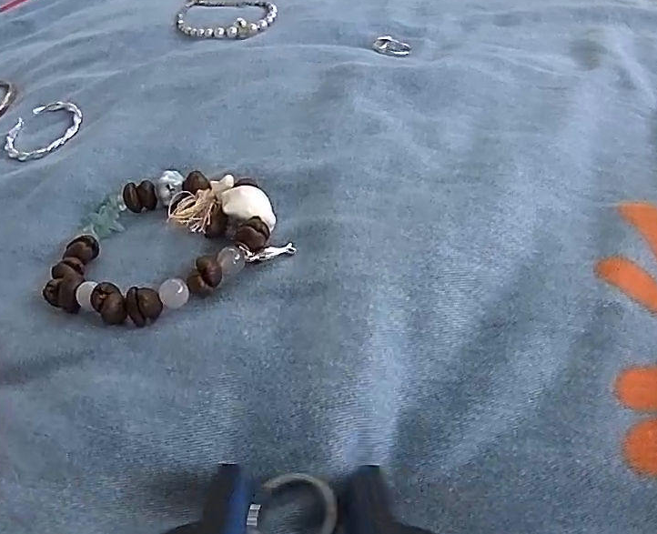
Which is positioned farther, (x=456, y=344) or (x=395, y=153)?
(x=395, y=153)

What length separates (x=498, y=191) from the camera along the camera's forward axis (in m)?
0.161

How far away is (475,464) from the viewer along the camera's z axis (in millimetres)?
105

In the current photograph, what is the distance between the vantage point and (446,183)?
16.5 cm

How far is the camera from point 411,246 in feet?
0.481

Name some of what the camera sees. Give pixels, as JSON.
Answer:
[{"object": "small grey ring", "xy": [292, 520]}, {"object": "small twisted hoop", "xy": [45, 130]}, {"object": "small silver ring", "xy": [391, 47]}, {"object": "beaded bracelet", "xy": [166, 250]}]

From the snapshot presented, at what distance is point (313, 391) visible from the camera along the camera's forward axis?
11.9 centimetres

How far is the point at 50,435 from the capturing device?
121 mm

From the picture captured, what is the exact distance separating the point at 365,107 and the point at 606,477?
0.483 feet

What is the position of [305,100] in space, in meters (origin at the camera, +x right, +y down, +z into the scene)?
(-0.008, -0.063, 0.207)

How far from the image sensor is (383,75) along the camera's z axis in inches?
8.56

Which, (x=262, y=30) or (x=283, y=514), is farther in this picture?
(x=262, y=30)

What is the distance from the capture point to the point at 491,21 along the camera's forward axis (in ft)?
0.893

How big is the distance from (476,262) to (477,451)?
52mm

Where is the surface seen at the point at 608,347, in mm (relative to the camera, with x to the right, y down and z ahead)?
(67, 17, 121)

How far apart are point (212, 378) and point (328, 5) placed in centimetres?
24.7

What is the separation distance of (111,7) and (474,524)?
15.28 inches

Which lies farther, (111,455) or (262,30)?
(262,30)
